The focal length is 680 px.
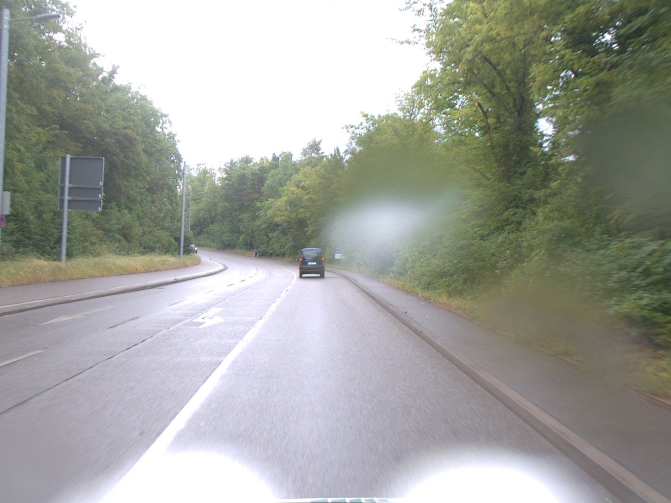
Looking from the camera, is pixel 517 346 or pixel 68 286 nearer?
pixel 517 346

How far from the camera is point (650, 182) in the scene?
35.5ft

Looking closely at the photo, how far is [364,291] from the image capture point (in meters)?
27.8

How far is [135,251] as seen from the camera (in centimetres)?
4543

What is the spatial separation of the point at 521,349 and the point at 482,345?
2.45 feet

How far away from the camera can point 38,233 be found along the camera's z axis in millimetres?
29666

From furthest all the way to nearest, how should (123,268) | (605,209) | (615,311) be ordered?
1. (123,268)
2. (605,209)
3. (615,311)

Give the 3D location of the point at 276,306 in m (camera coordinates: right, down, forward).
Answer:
(-1.71, 1.53, 19.71)

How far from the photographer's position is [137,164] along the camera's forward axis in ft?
165

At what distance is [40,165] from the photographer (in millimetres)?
38472

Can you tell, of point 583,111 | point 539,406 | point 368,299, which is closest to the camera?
point 539,406

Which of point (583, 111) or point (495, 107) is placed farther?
point (495, 107)

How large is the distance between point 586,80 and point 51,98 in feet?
110

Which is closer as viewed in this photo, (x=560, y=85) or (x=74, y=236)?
(x=560, y=85)

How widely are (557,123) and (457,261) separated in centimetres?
663

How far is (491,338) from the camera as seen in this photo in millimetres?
11610

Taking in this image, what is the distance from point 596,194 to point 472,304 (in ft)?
12.2

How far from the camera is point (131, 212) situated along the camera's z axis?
51.7 meters

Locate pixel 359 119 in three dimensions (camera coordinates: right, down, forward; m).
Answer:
(2.35, -12.34, 66.33)

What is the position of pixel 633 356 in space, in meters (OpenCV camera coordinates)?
(3.69, 1.23, 8.43)

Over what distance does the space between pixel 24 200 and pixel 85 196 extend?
10.4 ft

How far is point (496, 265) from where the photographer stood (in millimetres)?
19121

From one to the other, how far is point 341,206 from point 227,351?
6741cm
